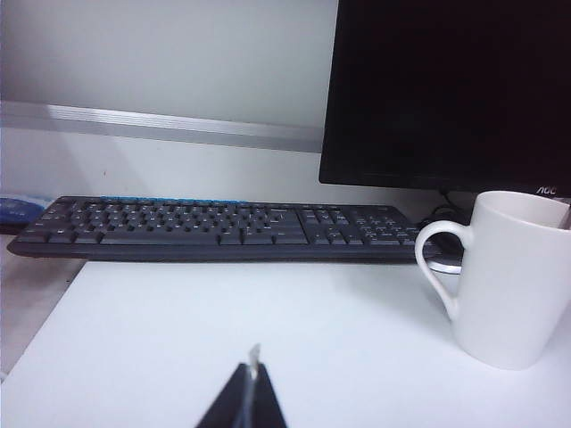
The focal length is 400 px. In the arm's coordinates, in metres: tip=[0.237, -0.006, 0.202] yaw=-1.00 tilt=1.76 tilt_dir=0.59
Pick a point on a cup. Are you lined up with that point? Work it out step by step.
Cup: pixel (508, 305)
Where the gripper would land if lowered straight down: below the image
Offset right in the image ~ 0.174 m
Offset up in the image ~ 0.183 m
Image right, in the arm's axes = (cos(yaw), sin(yaw)) = (cos(-1.00), sin(-1.00)) = (0.540, -0.841)
Image up, in the arm's axes = (-sin(yaw), cos(yaw)) = (0.841, 0.540)
Move = offset right * image right + offset up * image up = 0.174 * (0.540, -0.841) + 0.183 * (0.841, 0.540) = (0.248, -0.048) m
Goal = tip + move = (0.237, -0.006) + (0.248, -0.048) = (0.485, -0.054) m
Distance to move = sqrt(0.248**2 + (-0.048)**2) = 0.253 m
Lined up (within 0.02 m)? 0.253 >= 0.02, so no
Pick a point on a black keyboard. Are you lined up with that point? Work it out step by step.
Black keyboard: pixel (78, 226)
Where the gripper would land if lowered straight down: below the image
Offset right in the image ~ -0.201 m
Offset up in the image ~ 0.306 m
Image right, in the arm's axes = (cos(yaw), sin(yaw)) = (cos(-1.00), sin(-1.00)) = (0.540, -0.841)
Image up, in the arm's axes = (-sin(yaw), cos(yaw)) = (0.841, 0.540)
Move = offset right * image right + offset up * image up = -0.201 * (0.540, -0.841) + 0.306 * (0.841, 0.540) = (0.149, 0.334) m
Goal = tip + move = (0.237, -0.006) + (0.149, 0.334) = (0.386, 0.328) m
Distance to move = sqrt(0.149**2 + 0.334**2) = 0.366 m
Lined up (within 0.02 m)? 0.366 >= 0.02, so no
